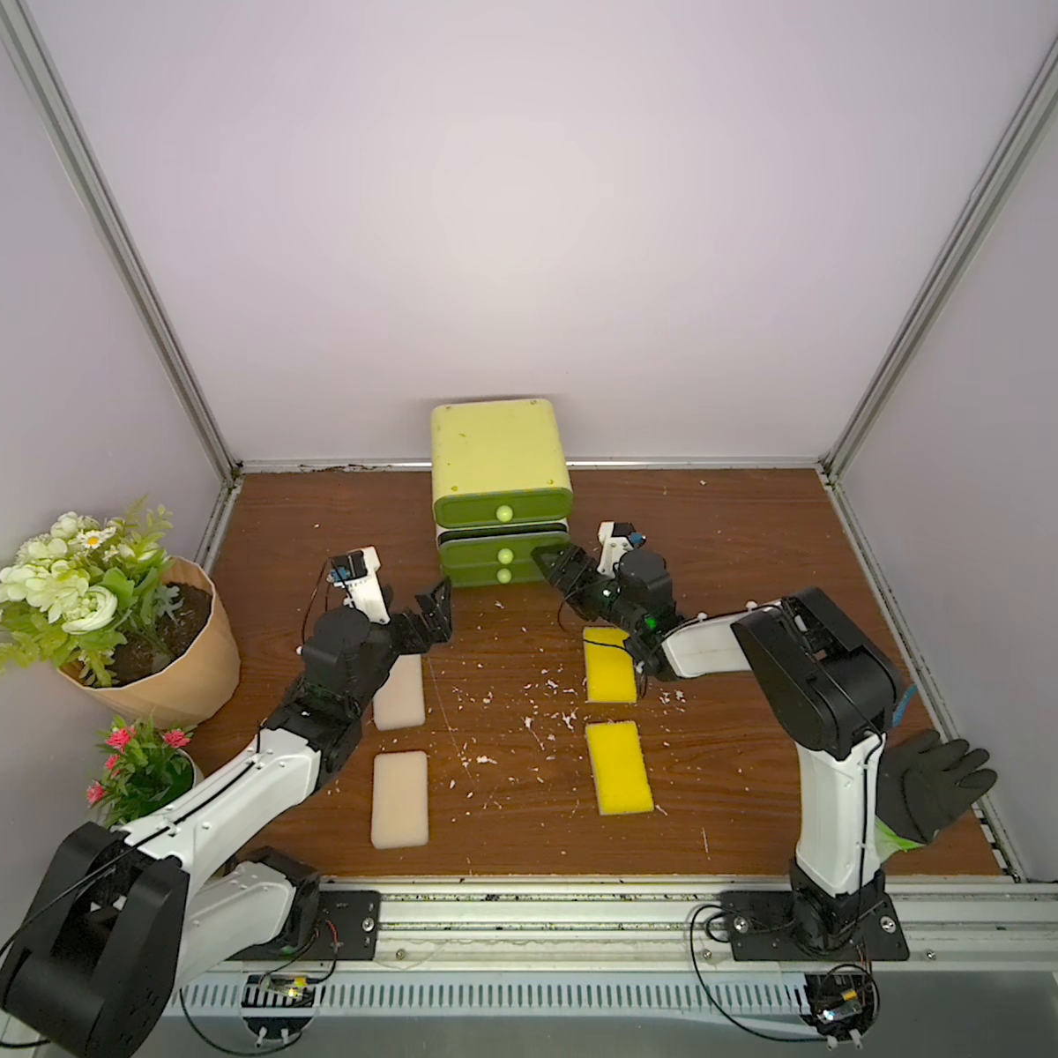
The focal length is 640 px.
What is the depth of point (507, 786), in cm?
85.8
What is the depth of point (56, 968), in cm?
41.5
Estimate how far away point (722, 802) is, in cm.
83.9
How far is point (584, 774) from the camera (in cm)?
86.3
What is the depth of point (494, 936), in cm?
74.5
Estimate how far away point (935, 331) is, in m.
0.993
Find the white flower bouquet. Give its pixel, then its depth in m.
(71, 593), 0.669 m
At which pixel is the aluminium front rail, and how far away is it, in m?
(432, 929), 0.763 m
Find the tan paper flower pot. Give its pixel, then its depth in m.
(199, 683), 0.792 m
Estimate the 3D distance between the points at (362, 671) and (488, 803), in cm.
30.8
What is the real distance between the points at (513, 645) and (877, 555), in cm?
69.5
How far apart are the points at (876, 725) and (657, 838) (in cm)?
36.5
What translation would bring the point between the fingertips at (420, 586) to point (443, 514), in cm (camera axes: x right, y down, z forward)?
2.5, -9.6, 7.0
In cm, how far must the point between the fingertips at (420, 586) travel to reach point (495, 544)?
15.6
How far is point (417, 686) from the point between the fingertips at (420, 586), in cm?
18.0
